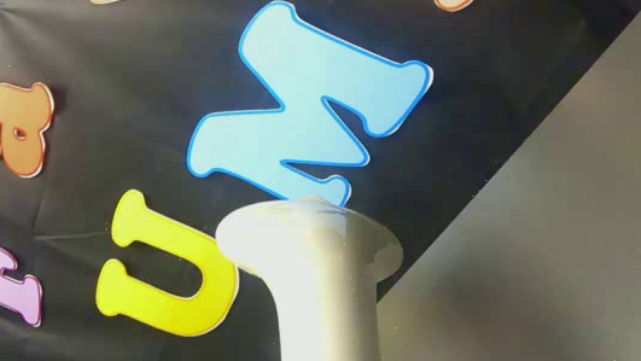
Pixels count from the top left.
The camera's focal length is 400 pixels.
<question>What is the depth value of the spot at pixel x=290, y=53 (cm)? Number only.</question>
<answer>62</answer>
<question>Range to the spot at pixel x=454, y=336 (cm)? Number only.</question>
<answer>29</answer>
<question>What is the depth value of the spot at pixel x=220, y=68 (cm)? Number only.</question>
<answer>64</answer>
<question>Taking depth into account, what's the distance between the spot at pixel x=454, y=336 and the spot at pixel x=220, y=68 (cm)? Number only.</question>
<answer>58</answer>
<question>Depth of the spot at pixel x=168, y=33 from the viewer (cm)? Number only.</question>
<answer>62</answer>
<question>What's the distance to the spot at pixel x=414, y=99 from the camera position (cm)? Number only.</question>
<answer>63</answer>
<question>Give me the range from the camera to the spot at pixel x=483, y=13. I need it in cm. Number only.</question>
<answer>58</answer>
